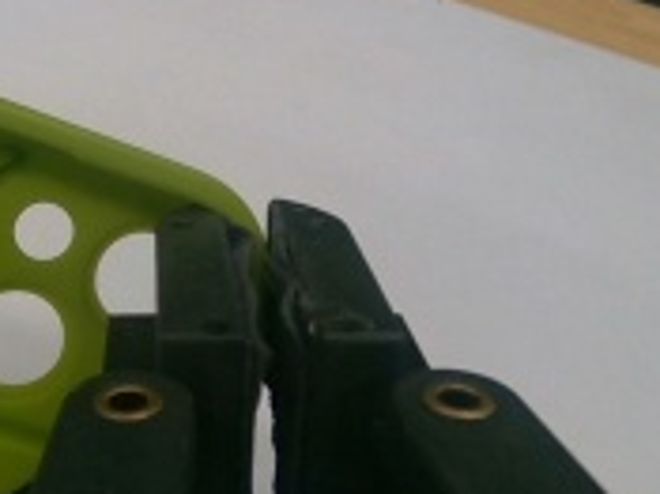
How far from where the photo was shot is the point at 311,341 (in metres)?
0.072

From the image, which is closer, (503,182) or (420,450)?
(420,450)

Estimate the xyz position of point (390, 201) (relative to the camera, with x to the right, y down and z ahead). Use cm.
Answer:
(2.0, -1.6, 29.5)

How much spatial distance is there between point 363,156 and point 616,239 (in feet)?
0.299

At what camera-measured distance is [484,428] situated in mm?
65

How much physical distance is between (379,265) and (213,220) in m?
0.192

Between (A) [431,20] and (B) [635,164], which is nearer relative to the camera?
(B) [635,164]

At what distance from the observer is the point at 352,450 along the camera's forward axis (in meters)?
0.075

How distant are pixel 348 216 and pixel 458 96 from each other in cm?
9.1

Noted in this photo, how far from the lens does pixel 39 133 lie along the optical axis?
0.254 feet

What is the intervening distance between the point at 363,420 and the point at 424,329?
0.616ft

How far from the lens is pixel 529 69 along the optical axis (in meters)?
0.370

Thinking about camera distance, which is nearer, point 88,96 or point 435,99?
point 88,96

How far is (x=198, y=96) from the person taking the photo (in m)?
0.310

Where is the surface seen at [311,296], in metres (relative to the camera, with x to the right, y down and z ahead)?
(-0.002, 0.005, 0.077)

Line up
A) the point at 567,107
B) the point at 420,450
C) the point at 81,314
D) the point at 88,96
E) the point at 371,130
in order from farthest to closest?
the point at 567,107
the point at 371,130
the point at 88,96
the point at 81,314
the point at 420,450

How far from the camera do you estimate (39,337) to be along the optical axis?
0.734 ft

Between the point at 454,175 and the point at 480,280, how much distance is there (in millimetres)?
49

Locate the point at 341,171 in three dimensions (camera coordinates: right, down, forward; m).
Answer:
(0.003, -0.027, 0.301)

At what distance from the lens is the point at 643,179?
335 millimetres

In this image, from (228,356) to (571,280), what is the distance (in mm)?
238

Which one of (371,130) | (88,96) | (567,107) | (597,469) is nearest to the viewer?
(597,469)

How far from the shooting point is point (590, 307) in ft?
0.930
